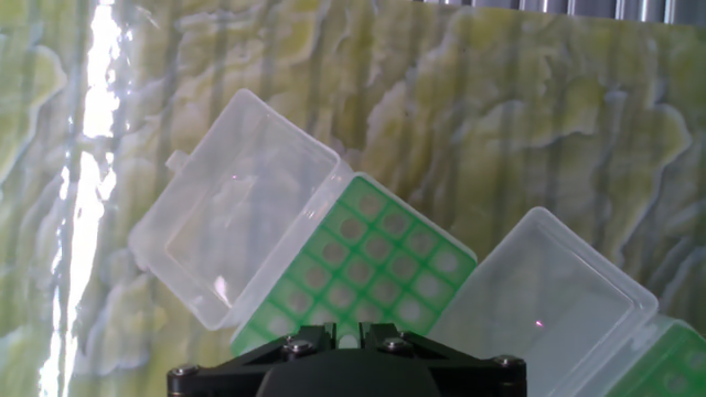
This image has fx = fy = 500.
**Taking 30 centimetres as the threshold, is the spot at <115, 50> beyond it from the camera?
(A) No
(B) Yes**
B

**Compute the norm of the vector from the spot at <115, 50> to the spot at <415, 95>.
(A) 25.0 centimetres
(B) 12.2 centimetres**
A

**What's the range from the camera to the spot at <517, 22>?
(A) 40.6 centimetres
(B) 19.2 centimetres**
A

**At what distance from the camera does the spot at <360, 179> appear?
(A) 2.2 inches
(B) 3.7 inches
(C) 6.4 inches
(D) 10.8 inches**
D

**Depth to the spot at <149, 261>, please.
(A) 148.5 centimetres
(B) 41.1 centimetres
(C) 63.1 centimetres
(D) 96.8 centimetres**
B

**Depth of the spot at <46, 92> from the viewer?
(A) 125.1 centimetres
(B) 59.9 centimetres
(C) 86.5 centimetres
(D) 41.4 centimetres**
D

